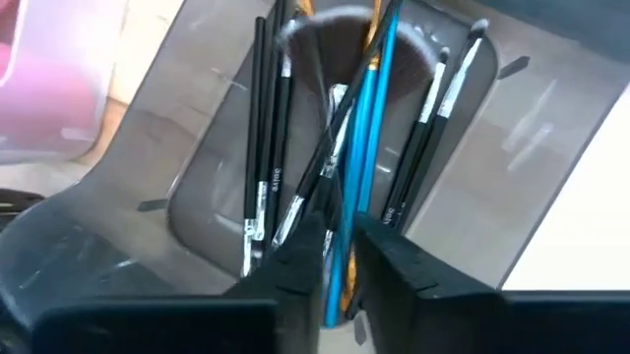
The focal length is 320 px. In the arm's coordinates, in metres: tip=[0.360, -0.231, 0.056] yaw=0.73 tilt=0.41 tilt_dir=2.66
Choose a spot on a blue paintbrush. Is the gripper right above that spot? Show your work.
Blue paintbrush: pixel (355, 155)
Where the gripper would land: (350, 215)
Offset right in the picture ≈ 0.003 m
Offset up in the picture ≈ 0.029 m
Picture right, in the arm's axes = (cos(yaw), sin(yaw)) = (cos(0.73), sin(0.73)) = (0.745, 0.667)
Picture up, in the arm's axes = (-sin(yaw), cos(yaw)) = (-0.667, 0.745)
Move = offset right × picture right + offset up × picture up = 0.003 × (0.745, 0.667) + 0.029 × (-0.667, 0.745) = (-0.017, 0.024) m
Goal = tip + move = (0.360, -0.231) + (-0.017, 0.024) = (0.343, -0.207) m
Distance to move = √((-0.017)² + 0.024²) = 0.029 m
Lined up (within 0.02 m)? 0.029 ≥ 0.02, so no
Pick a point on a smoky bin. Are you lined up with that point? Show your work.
Smoky bin: pixel (148, 156)
Where the gripper would land: (350, 215)
Offset right in the picture ≈ -0.113 m
Offset up in the picture ≈ 0.031 m
Picture right, in the arm's axes = (cos(yaw), sin(yaw)) = (cos(0.73), sin(0.73)) = (0.745, 0.667)
Picture up, in the arm's axes = (-sin(yaw), cos(yaw)) = (-0.667, 0.745)
Move = offset right × picture right + offset up × picture up = -0.113 × (0.745, 0.667) + 0.031 × (-0.667, 0.745) = (-0.105, -0.052) m
Goal = tip + move = (0.360, -0.231) + (-0.105, -0.052) = (0.255, -0.283) m
Distance to move = √((-0.105)² + (-0.052)²) = 0.117 m
Lined up (within 0.02 m)? 0.117 ≥ 0.02, so no
